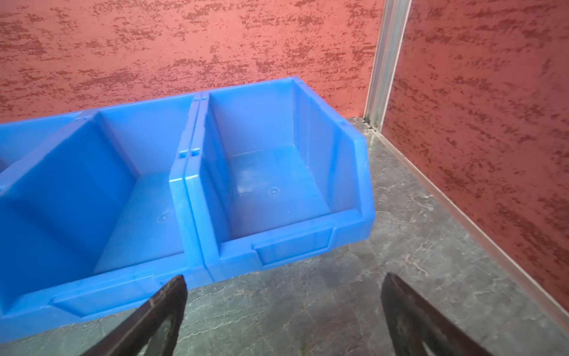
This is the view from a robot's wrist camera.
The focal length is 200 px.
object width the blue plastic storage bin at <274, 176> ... 5.9 inches
